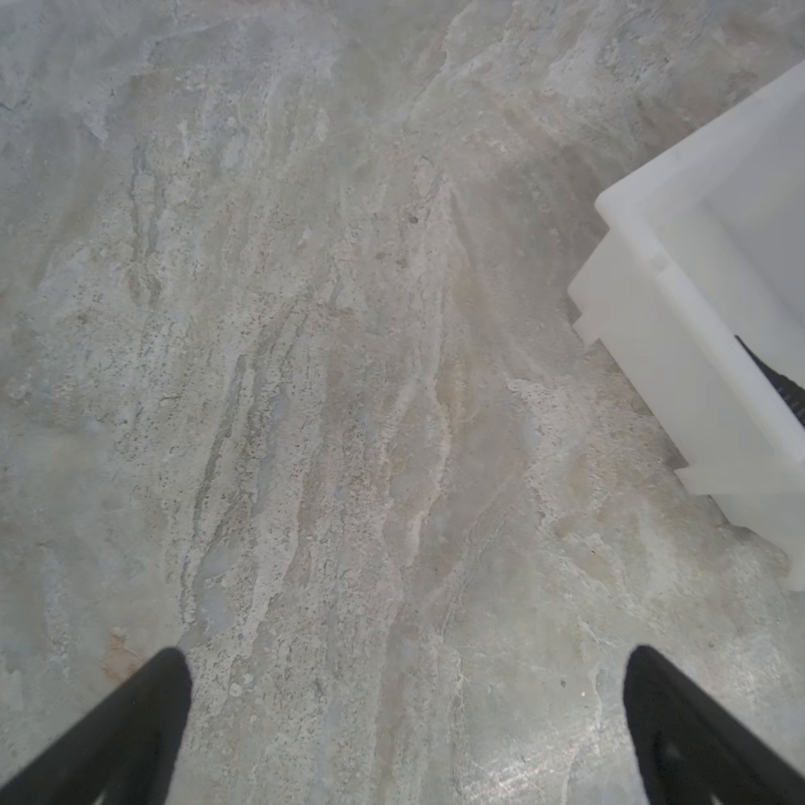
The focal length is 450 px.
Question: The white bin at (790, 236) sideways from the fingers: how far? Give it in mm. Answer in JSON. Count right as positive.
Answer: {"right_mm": 193}

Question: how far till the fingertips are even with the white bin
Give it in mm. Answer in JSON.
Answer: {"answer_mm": 177}

